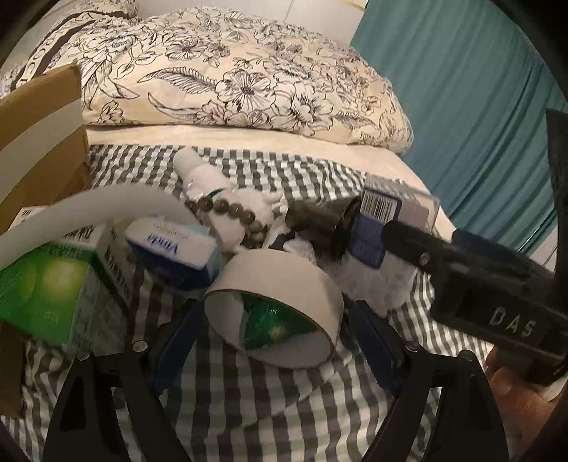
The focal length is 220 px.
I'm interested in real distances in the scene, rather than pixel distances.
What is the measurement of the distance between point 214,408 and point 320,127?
1.534 feet

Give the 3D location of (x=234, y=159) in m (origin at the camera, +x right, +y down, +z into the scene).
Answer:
(-0.061, -0.125, 0.306)

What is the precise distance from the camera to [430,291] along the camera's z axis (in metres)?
0.244

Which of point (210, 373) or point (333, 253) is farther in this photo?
point (333, 253)

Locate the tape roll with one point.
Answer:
(273, 320)

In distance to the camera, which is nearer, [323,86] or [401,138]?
[323,86]

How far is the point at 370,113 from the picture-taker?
42.2 centimetres

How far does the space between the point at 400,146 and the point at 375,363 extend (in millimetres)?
660

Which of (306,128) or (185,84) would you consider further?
(306,128)

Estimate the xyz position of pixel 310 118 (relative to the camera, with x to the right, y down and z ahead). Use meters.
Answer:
(0.068, -0.244, 0.374)

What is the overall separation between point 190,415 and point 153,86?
423mm

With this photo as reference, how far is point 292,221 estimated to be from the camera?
0.633ft

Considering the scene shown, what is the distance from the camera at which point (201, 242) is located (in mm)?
126

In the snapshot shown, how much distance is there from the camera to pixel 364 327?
90 mm

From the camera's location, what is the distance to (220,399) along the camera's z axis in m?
0.126

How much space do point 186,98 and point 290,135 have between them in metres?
0.213

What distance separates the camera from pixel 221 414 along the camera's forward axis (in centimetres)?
11.9

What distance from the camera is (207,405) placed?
0.119 meters
